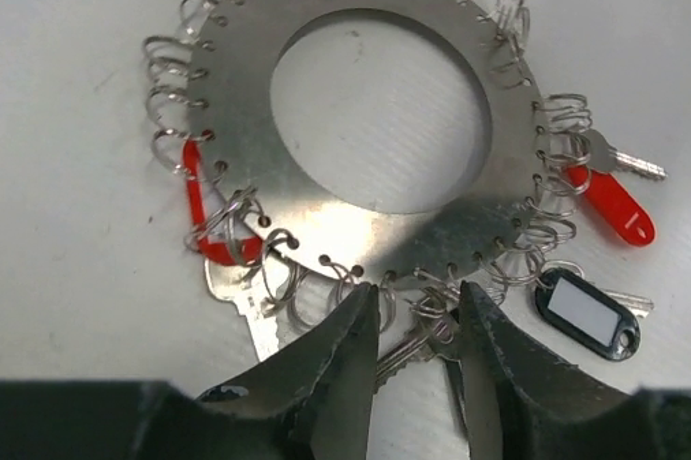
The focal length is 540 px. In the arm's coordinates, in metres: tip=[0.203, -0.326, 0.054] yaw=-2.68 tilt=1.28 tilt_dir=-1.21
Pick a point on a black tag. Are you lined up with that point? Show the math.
Black tag: pixel (571, 303)
Where the gripper would land if lowered vertically: (387, 318)
Error right in the picture: about 0.072 m
Error up in the picture: about 0.012 m
Picture right, in the arm's axes = (cos(yaw), sin(yaw)) = (cos(-2.68), sin(-2.68)) = (-0.895, -0.445)
Picture up, in the arm's axes = (-sin(yaw), cos(yaw)) = (0.445, -0.895)
Move = error right * picture right + error up * picture up = 0.072 * (-0.895, -0.445) + 0.012 * (0.445, -0.895) = (-0.059, -0.043) m
Target = tip + move = (0.203, -0.326) + (-0.059, -0.043) = (0.144, -0.369) m
Length of the move = sqrt((-0.059)^2 + (-0.043)^2) = 0.073 m
Lined up (within 0.02 m)? 0.073 >= 0.02, so no
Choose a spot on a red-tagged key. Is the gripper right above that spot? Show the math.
Red-tagged key: pixel (607, 195)
Where the gripper would land if lowered vertically: (387, 318)
Error right in the picture: about 0.091 m
Error up in the picture: about 0.059 m
Picture right, in the arm's axes = (cos(yaw), sin(yaw)) = (cos(-2.68), sin(-2.68)) = (-0.895, -0.445)
Picture up, in the arm's axes = (-sin(yaw), cos(yaw)) = (0.445, -0.895)
Move = error right * picture right + error up * picture up = 0.091 * (-0.895, -0.445) + 0.059 * (0.445, -0.895) = (-0.055, -0.093) m
Target = tip + move = (0.203, -0.326) + (-0.055, -0.093) = (0.148, -0.419) m
Length of the move = sqrt((-0.055)^2 + (-0.093)^2) = 0.108 m
Lined up (within 0.02 m)? 0.108 >= 0.02, so no
